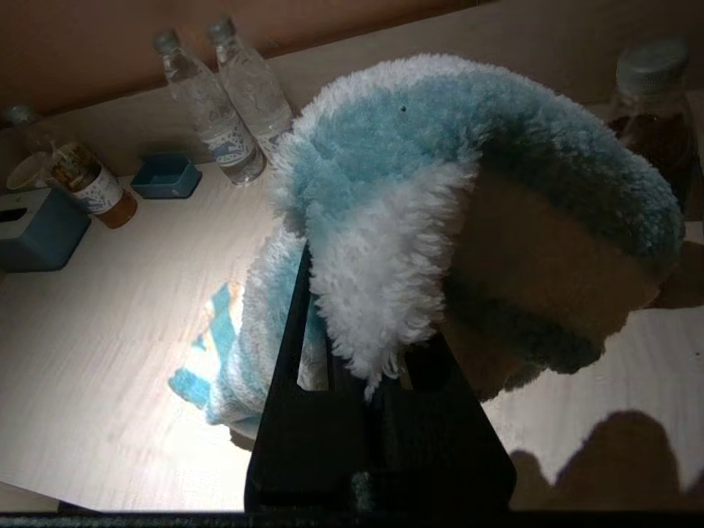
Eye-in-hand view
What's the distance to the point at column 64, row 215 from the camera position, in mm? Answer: It's roughly 771 mm from the lens.
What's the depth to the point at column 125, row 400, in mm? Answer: The point at column 125, row 400 sits about 556 mm away.
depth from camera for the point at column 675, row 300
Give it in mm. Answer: I'd estimate 421 mm.
